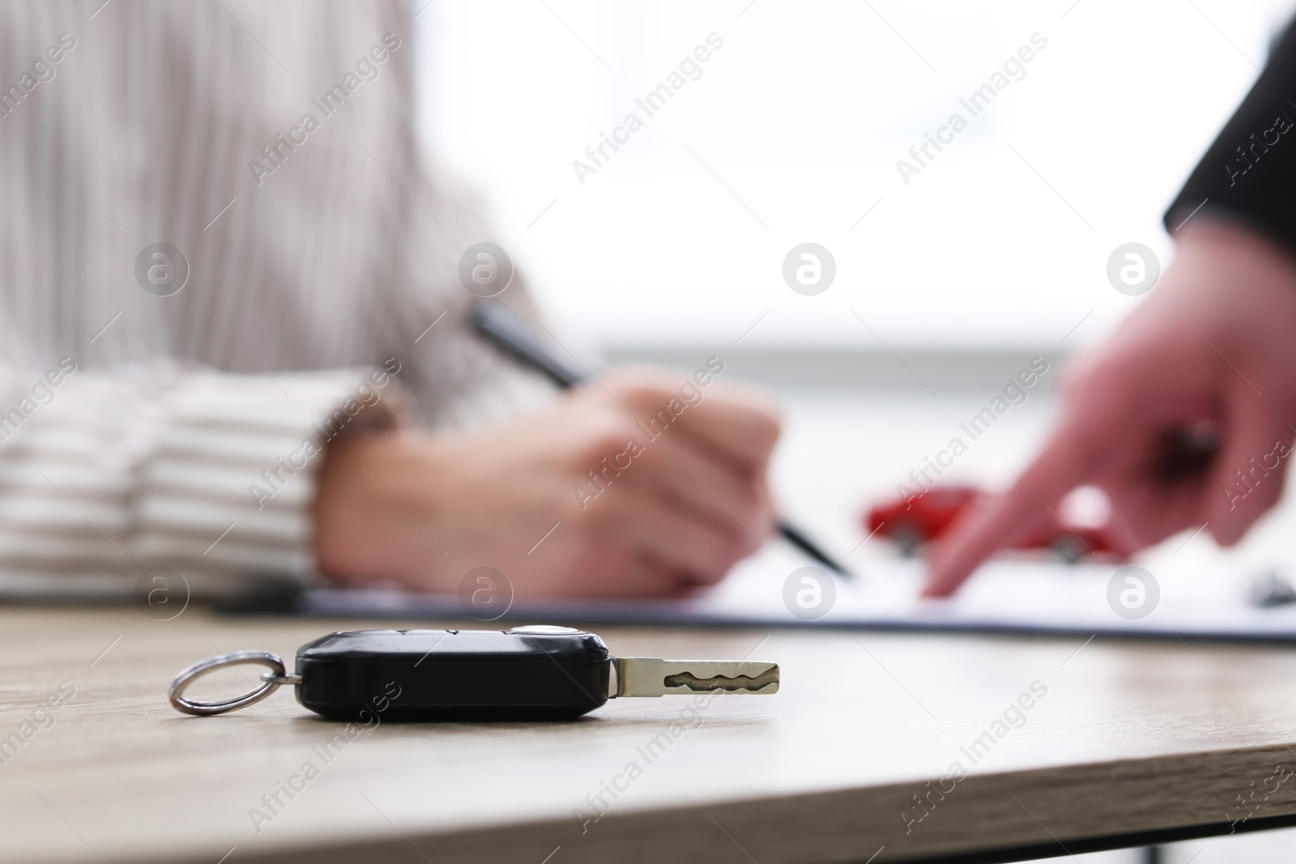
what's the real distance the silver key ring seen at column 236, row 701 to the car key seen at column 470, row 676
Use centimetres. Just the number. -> 5.8
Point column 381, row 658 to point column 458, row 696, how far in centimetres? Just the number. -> 2.0
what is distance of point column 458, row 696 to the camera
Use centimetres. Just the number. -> 32.9
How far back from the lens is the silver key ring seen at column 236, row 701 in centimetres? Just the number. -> 33.8
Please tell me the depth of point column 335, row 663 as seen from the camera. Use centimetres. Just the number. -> 32.9
